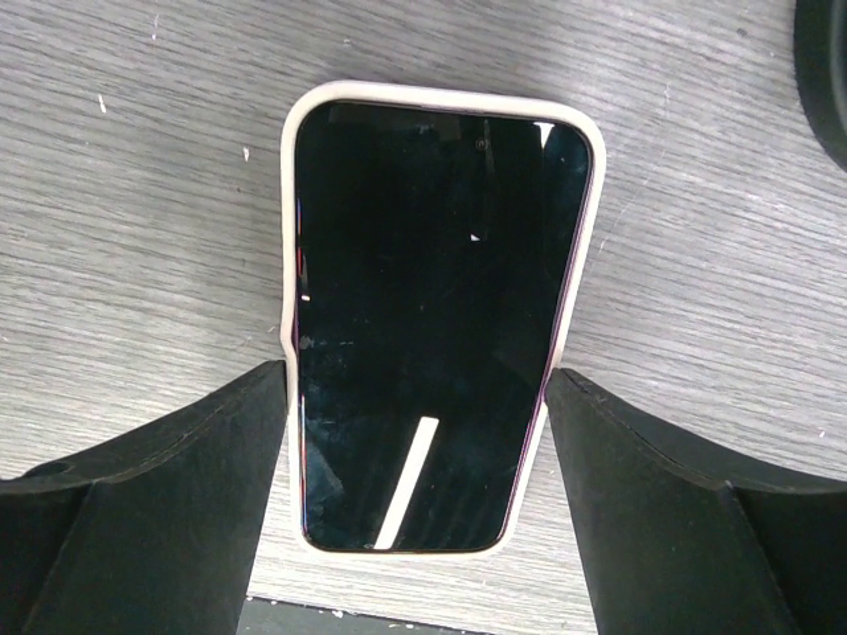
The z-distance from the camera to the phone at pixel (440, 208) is 5.1 inches.
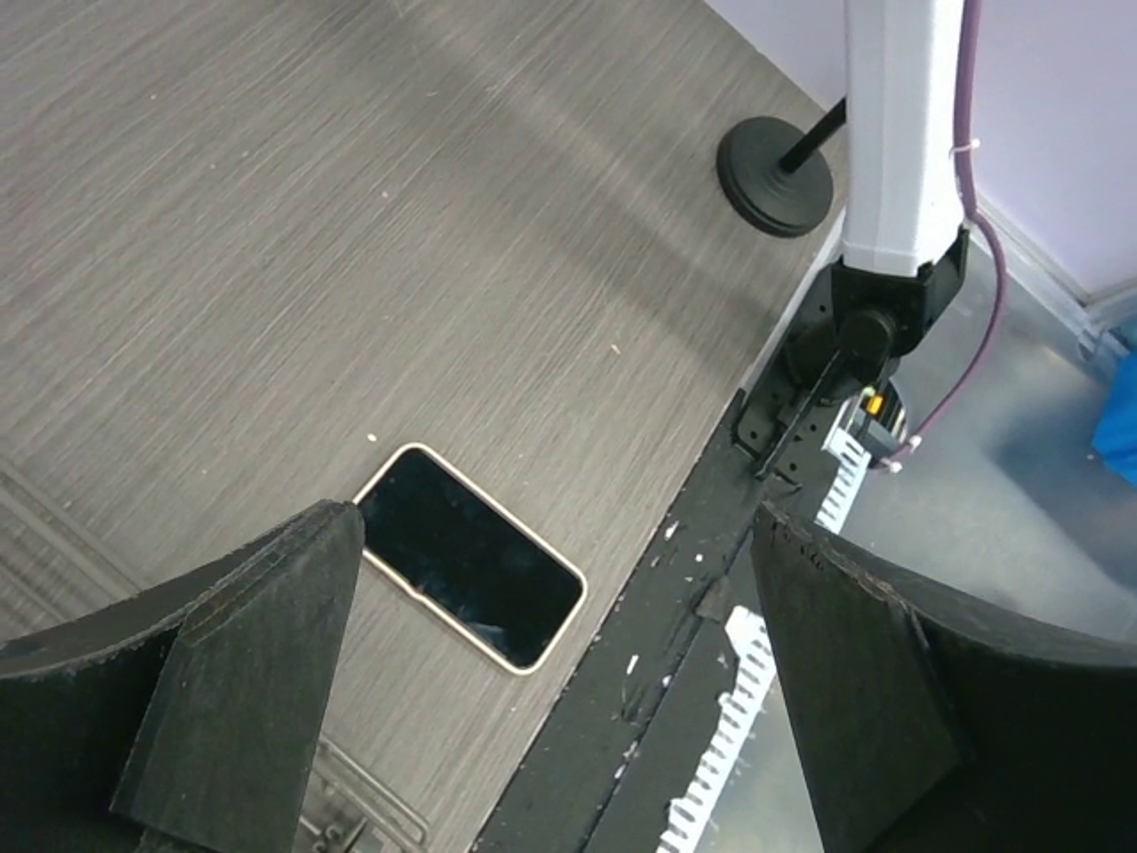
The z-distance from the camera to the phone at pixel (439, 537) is 16.7 inches.
